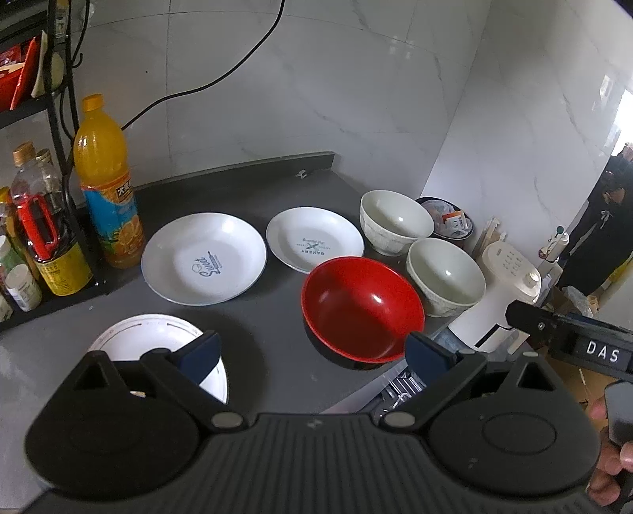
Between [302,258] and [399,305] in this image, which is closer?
[399,305]

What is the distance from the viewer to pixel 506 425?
4.9 cm

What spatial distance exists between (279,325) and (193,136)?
16.27 inches

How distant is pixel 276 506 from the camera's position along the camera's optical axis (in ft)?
0.116

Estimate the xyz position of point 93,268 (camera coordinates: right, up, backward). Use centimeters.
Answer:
(-33.0, -0.7, -34.7)

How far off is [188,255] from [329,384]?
31.7cm

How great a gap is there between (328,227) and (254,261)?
0.585 feet

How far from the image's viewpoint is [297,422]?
0.057m

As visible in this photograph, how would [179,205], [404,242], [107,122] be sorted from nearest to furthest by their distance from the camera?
[107,122], [404,242], [179,205]

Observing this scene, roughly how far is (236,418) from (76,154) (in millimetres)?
410

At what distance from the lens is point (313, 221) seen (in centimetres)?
58.3

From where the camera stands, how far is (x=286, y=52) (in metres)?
0.493

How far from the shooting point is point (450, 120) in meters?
0.957

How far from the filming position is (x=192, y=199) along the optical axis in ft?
1.936

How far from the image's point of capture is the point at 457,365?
8.3 centimetres

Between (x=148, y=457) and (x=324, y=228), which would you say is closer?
(x=148, y=457)

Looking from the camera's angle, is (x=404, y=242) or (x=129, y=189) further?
(x=404, y=242)

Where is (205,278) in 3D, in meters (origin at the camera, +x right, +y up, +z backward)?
(-0.178, -0.024, -0.453)

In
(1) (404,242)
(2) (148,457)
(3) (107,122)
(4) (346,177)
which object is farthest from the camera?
(4) (346,177)

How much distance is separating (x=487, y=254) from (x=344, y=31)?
65.1 cm

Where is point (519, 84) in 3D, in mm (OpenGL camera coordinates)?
(698, 616, -677)

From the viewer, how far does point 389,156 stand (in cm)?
92.2

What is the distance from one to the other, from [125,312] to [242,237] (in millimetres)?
240
